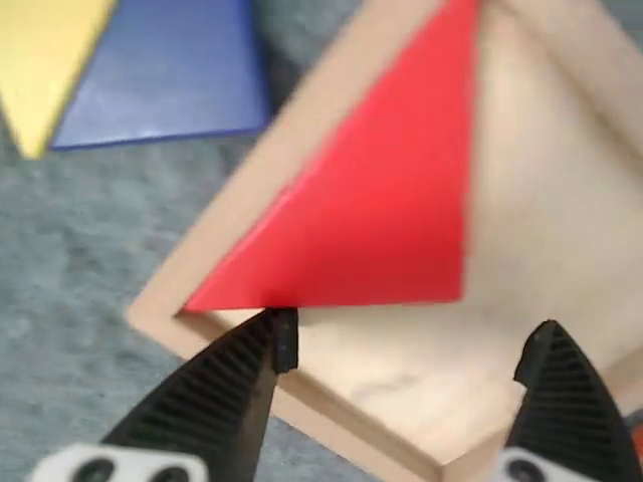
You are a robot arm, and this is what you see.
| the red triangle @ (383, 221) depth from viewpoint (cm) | 10.4 |
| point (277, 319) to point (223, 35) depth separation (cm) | 2.5 |
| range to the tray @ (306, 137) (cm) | 9.5 |
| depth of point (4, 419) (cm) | 15.0 |
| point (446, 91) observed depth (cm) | 9.0 |
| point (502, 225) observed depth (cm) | 11.1 |
